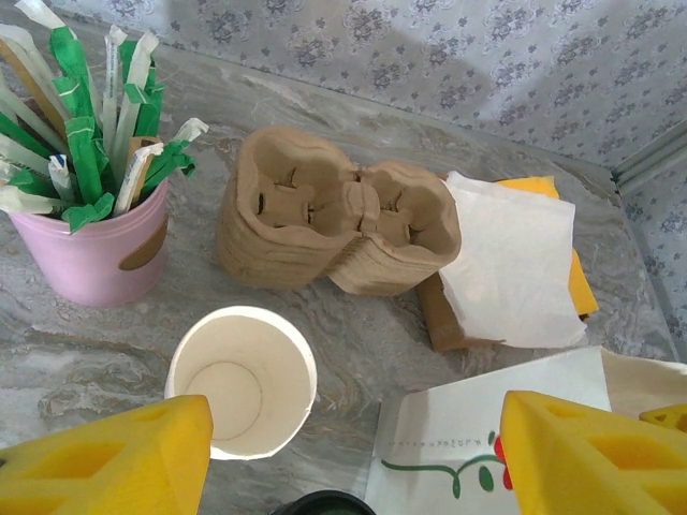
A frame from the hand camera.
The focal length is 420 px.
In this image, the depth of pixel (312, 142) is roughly 362 mm.
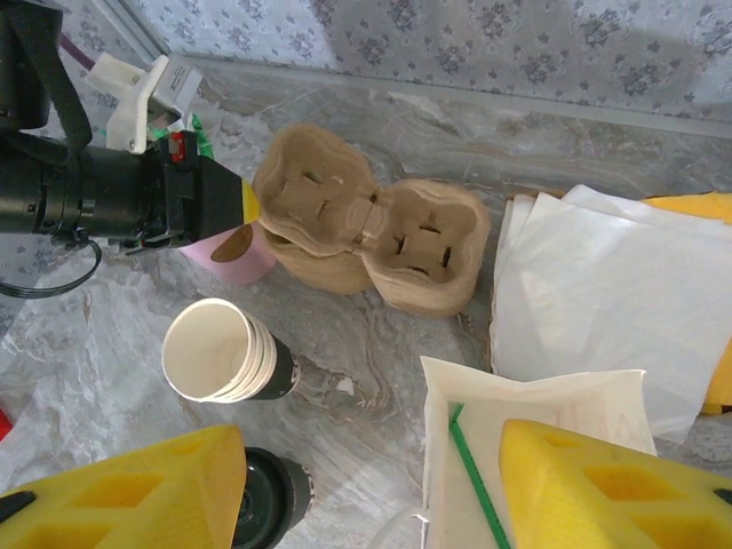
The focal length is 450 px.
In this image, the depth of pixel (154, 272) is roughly 631 mm.
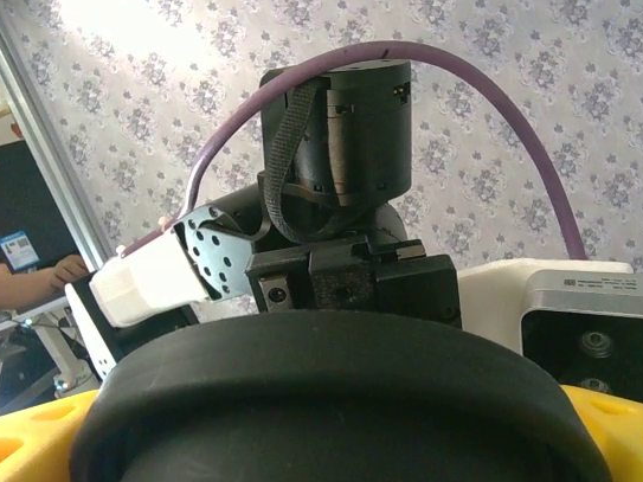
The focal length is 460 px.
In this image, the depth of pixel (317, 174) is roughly 203 mm.
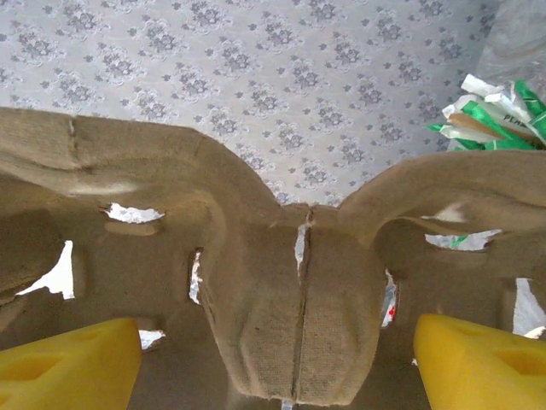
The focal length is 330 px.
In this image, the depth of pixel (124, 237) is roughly 116 mm.
